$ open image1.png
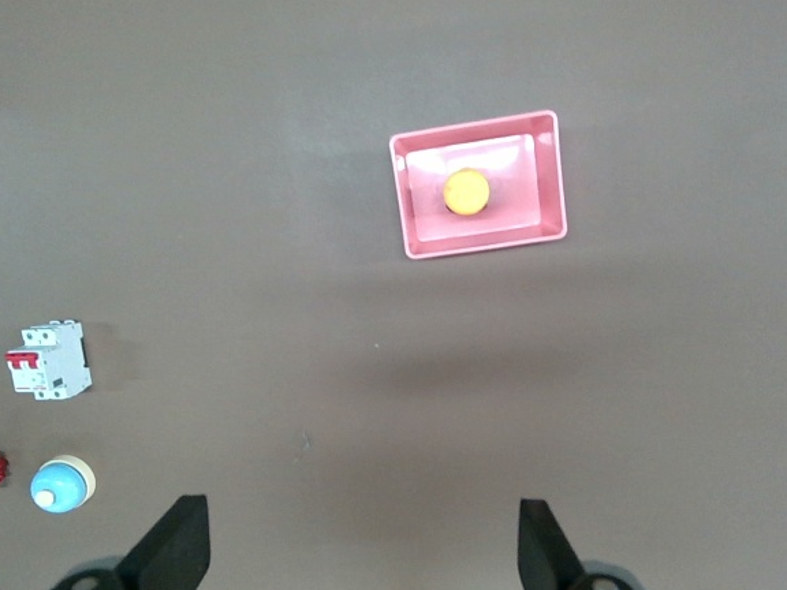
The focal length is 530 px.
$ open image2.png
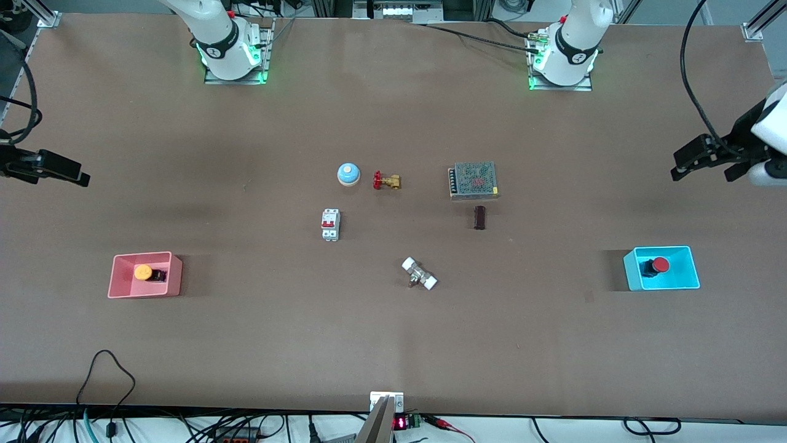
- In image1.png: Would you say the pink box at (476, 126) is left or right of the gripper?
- right
